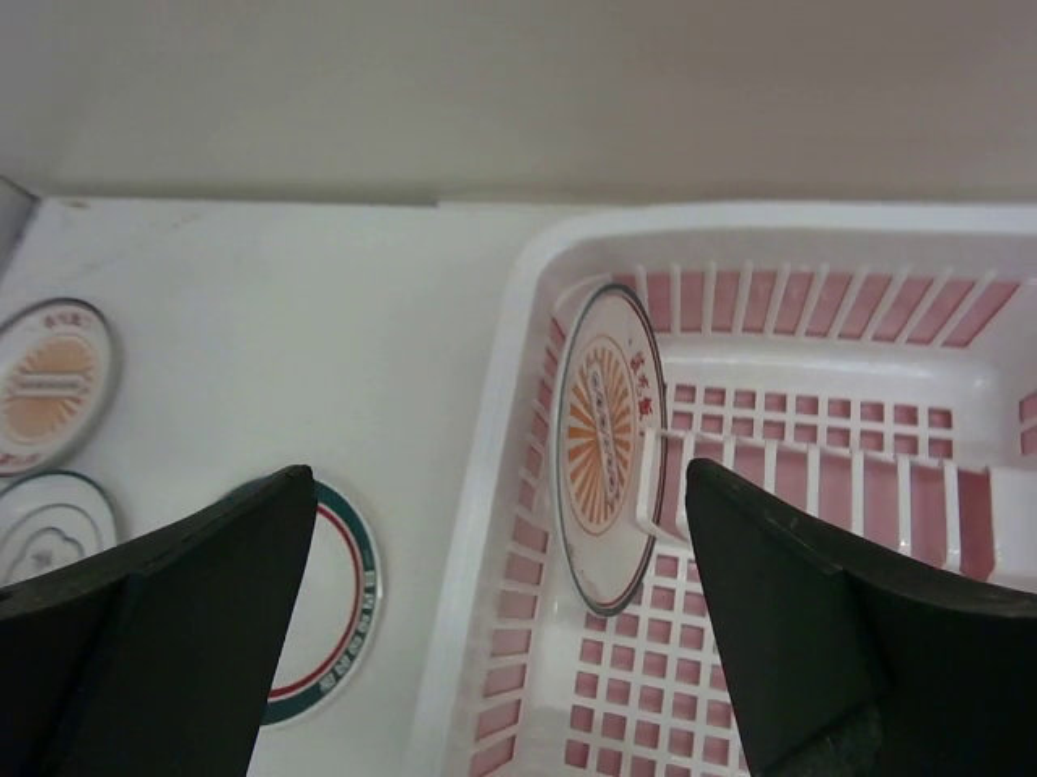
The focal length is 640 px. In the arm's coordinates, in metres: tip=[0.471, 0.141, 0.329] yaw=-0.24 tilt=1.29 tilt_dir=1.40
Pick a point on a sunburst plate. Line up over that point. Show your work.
Sunburst plate: at (601, 447)
Where the gripper would land: (596, 577)
Gap right in the picture ≈ 0.005 m
Gap up in the picture ≈ 0.071 m
Picture right, in the arm's axes = (cos(yaw), sin(yaw)) = (cos(-0.24), sin(-0.24)) = (0.971, -0.238)
Picture up, in the arm's axes = (-sin(yaw), cos(yaw)) = (0.238, 0.971)
Move = gap right * picture right + gap up * picture up = 0.005 * (0.971, -0.238) + 0.071 * (0.238, 0.971) = (0.022, 0.068) m
New position = tip + move = (0.471, 0.141) + (0.022, 0.068) = (0.493, 0.209) m
Distance to move = sqrt(0.022^2 + 0.068^2) = 0.071 m
Lined up to begin with (within 0.02 m)? 0.071 >= 0.02, so no
